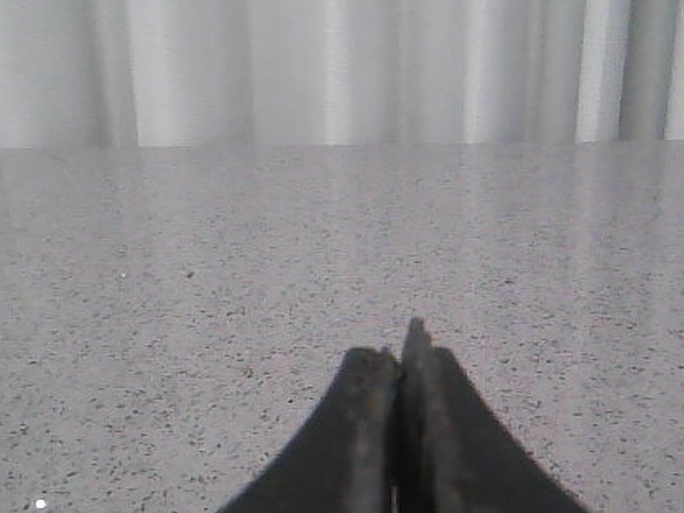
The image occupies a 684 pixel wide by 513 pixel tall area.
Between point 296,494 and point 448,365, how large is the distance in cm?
3.9

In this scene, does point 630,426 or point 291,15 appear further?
point 291,15

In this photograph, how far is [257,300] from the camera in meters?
0.423

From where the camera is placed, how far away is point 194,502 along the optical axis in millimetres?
274

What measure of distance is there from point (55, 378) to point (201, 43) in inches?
17.47

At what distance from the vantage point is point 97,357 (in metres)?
0.372

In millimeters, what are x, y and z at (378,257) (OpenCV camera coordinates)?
(22, 0, 474)

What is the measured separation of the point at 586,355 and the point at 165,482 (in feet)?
0.605

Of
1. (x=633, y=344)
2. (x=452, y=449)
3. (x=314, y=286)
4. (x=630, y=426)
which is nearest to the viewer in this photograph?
(x=452, y=449)

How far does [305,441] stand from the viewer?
92 millimetres

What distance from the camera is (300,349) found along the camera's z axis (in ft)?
1.215

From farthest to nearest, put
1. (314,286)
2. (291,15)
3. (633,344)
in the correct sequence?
(291,15)
(314,286)
(633,344)

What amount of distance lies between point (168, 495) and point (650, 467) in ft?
0.539

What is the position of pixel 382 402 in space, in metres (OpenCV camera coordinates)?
(0.005, 0.018, 0.101)

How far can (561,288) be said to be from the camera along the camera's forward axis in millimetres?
423

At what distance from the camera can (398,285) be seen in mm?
434

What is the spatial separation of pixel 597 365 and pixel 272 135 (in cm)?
48.1

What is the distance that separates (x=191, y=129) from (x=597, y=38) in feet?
1.237

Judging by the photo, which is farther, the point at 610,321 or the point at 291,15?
the point at 291,15

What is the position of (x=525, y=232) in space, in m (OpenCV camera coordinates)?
(0.117, -0.015, 0.508)

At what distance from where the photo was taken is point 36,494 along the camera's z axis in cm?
28.3

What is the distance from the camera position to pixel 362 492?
0.079m

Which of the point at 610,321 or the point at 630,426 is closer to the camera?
the point at 630,426
